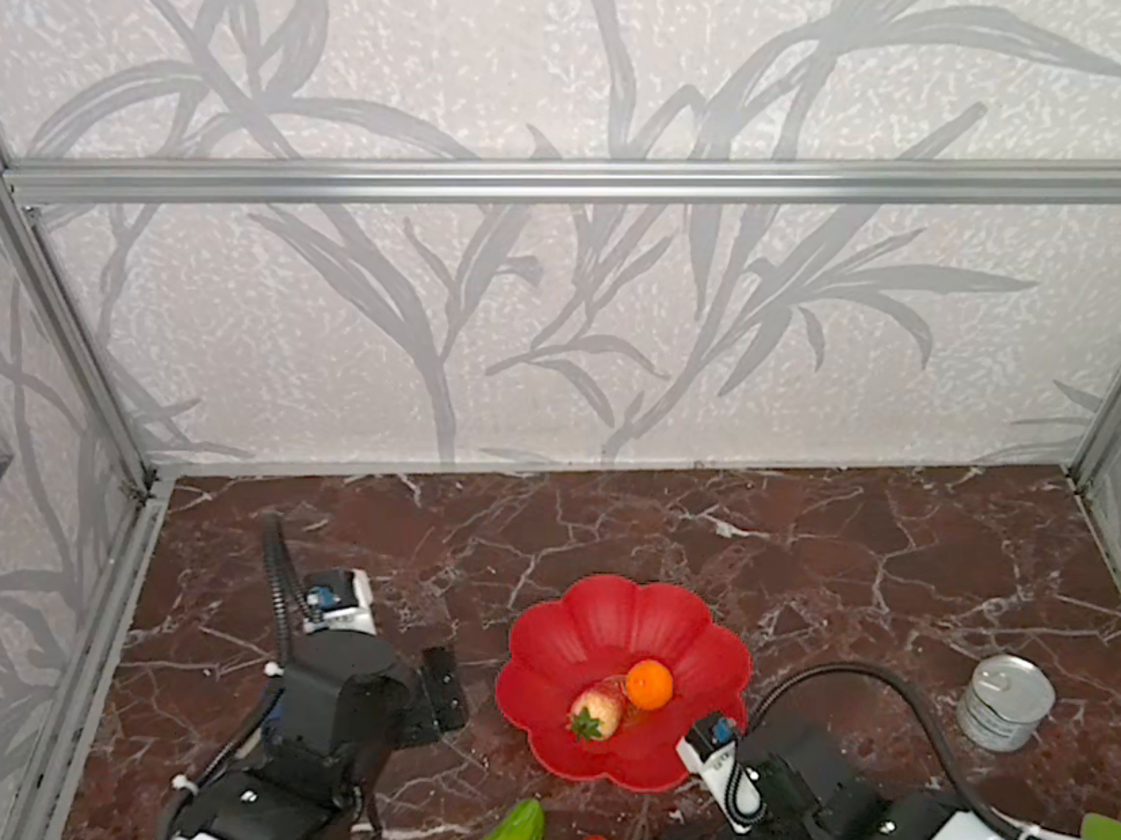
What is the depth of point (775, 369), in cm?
118.0
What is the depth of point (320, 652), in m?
0.625
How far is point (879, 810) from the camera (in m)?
0.694
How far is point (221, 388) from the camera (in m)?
1.179
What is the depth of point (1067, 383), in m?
1.195
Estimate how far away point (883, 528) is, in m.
1.187
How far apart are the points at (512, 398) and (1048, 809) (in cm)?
72.8
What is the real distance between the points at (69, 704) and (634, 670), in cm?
61.2
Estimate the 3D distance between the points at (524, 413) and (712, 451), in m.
0.245
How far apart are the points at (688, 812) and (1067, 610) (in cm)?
50.6
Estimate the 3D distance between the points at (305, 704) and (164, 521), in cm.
68.7
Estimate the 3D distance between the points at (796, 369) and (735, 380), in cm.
7.2
